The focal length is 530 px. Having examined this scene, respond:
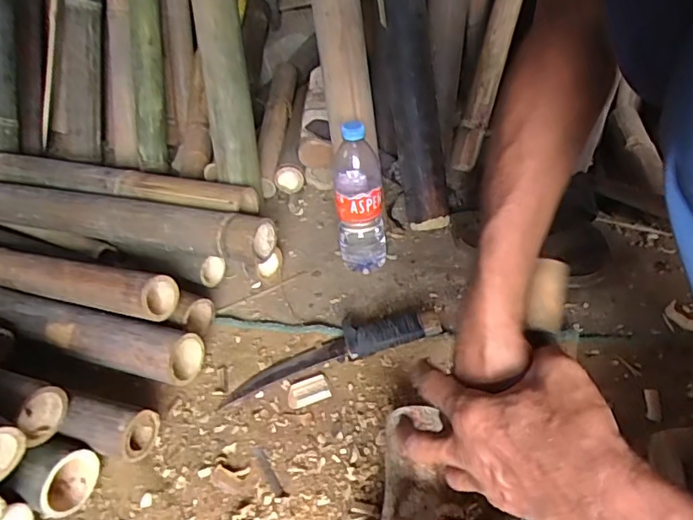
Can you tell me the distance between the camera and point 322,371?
683 millimetres

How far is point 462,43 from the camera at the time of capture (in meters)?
0.99

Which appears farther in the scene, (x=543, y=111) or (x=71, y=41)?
(x=71, y=41)

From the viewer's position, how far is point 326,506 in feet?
1.82

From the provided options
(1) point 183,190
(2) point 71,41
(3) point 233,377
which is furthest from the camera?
(2) point 71,41

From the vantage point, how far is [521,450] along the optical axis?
0.30 m

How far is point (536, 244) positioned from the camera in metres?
0.38

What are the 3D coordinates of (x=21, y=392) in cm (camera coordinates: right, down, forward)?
(-32.5, 13.4, 56.2)

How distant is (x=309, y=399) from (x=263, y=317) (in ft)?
0.55

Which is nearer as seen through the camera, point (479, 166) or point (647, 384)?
point (647, 384)

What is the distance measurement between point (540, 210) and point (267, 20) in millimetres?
1055

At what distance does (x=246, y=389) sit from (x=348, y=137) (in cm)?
34.8

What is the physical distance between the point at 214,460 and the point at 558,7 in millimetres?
556

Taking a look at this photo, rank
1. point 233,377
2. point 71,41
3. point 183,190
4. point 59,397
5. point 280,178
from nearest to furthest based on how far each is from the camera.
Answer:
point 59,397 → point 233,377 → point 183,190 → point 280,178 → point 71,41

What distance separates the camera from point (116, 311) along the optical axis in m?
0.70

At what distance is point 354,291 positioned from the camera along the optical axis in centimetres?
78.5

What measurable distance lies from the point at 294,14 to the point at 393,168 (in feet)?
2.19

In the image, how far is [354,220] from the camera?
0.76 metres

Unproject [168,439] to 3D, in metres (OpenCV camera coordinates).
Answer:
(-0.206, 0.209, 0.637)

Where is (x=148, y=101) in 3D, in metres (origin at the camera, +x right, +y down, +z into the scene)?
(-0.382, -0.307, 1.063)

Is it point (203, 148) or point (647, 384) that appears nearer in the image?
point (647, 384)

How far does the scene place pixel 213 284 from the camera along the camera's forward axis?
830mm

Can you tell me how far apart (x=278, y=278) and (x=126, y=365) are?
0.791 ft
